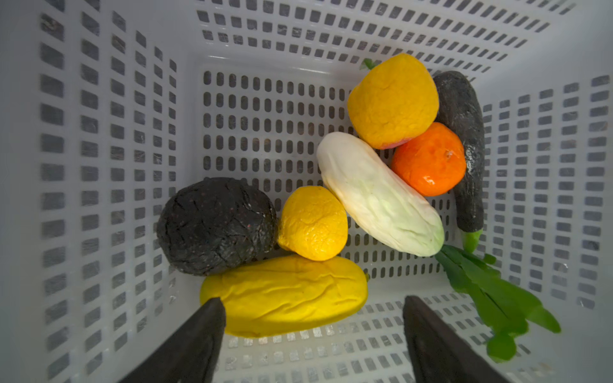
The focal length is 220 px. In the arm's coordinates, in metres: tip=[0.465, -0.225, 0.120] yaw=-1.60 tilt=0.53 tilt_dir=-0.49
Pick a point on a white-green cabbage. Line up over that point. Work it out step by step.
White-green cabbage: at (390, 210)
Spot straight below the gripper: (285, 263)
Gap right in the picture ≈ 0.077 m
Gap up in the picture ≈ 0.034 m
Picture right, in the arm's axes = (cos(yaw), sin(yaw)) = (cos(-1.60), sin(-1.60)) = (-0.029, -1.000)
Picture up, in the arm's axes = (-sin(yaw), cos(yaw)) = (1.000, -0.029)
Move = gap right * picture right + gap up * picture up = 0.077 * (-0.029, -1.000) + 0.034 * (1.000, -0.029) = (0.032, -0.078) m
New position = tip + move = (0.465, -0.225) + (0.032, -0.078) = (0.497, -0.303) m
Length of the move = sqrt(0.032^2 + (-0.078)^2) = 0.084 m
Lined up to begin with (within 0.02 m)? 0.084 >= 0.02, so no
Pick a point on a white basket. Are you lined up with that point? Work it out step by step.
White basket: at (111, 71)
Spot straight below the gripper: (285, 263)
Gap right in the picture ≈ -0.095 m
Gap up in the picture ≈ 0.109 m
Picture right, in the arm's axes = (cos(yaw), sin(yaw)) = (cos(-1.60), sin(-1.60)) = (-0.029, -1.000)
Picture up, in the arm's axes = (-sin(yaw), cos(yaw)) = (1.000, -0.029)
Move = gap right * picture right + gap up * picture up = -0.095 * (-0.029, -1.000) + 0.109 * (1.000, -0.029) = (0.112, 0.092) m
New position = tip + move = (0.465, -0.225) + (0.112, 0.092) = (0.577, -0.133) m
Length of the move = sqrt(0.112^2 + 0.092^2) = 0.145 m
Lined up (within 0.02 m)? 0.145 >= 0.02, so no
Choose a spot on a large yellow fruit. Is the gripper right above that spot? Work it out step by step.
Large yellow fruit: at (392, 102)
Spot straight below the gripper: (285, 263)
Gap right in the picture ≈ 0.069 m
Gap up in the picture ≈ 0.105 m
Picture right, in the arm's axes = (cos(yaw), sin(yaw)) = (cos(-1.60), sin(-1.60)) = (-0.029, -1.000)
Picture up, in the arm's axes = (-sin(yaw), cos(yaw)) = (1.000, -0.029)
Move = gap right * picture right + gap up * picture up = 0.069 * (-0.029, -1.000) + 0.105 * (1.000, -0.029) = (0.103, -0.072) m
New position = tip + move = (0.465, -0.225) + (0.103, -0.072) = (0.568, -0.297) m
Length of the move = sqrt(0.103^2 + (-0.072)^2) = 0.126 m
Lined up (within 0.02 m)? 0.126 >= 0.02, so no
